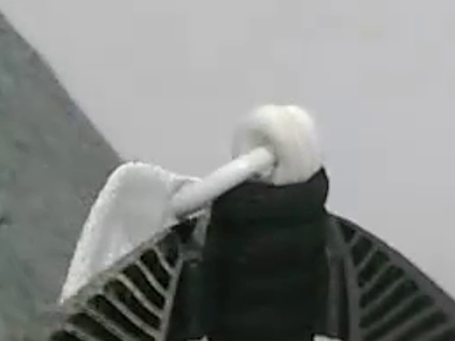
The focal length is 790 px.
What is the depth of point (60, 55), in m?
0.514
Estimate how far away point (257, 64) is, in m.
0.451
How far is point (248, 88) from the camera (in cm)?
45.7
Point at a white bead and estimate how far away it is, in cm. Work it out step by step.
Position in the image: (276, 139)
Edge pixels: (280, 106), (280, 183)
Size in the image = 183 - 106 = 77 px
Actual size ~ 1.2 cm
Distance from the camera = focal length * actual size / size in the image = 790 * 1.2 / 77 = 12.3 cm
